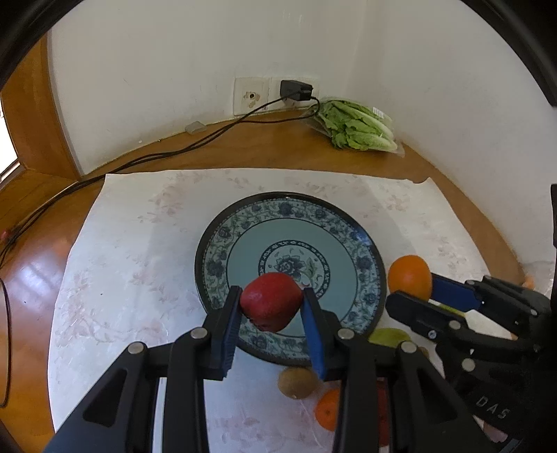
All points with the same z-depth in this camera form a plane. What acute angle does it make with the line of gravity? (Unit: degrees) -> 48
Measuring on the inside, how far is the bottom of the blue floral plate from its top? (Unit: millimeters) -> 15
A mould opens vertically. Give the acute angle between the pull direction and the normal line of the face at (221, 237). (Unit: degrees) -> 28
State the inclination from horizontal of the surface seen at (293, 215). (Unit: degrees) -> 17
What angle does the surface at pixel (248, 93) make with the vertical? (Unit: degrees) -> 7
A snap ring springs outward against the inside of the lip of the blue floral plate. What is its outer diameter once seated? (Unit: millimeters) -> 163
